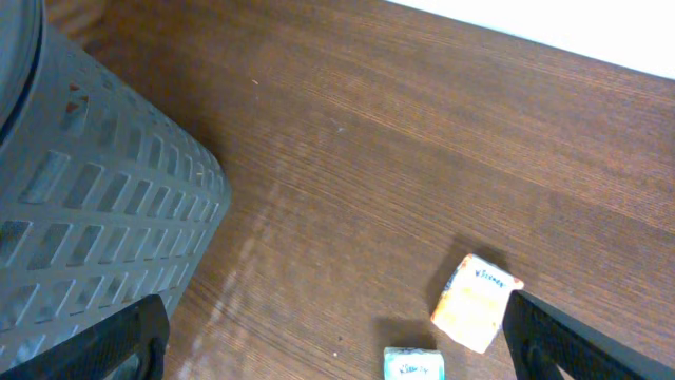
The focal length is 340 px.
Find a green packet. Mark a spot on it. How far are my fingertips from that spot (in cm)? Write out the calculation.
Where the fingertips would meet: at (334, 312), depth ≈ 9.5 cm
Green packet: at (411, 363), depth ≈ 31.3 cm
Ahead = object depth − fingertip depth = 31.3 − 9.5 = 21.8 cm
Right of the fingertips ≈ 6.9 cm
Down from the fingertips ≈ 12.5 cm
Straight-line distance = √(ahead² + right² + down²) = √(21.8² + 6.9² + 12.5²) = 26.1 cm
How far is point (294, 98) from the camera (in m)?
0.41
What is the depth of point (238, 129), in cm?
42.0
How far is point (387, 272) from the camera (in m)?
0.36
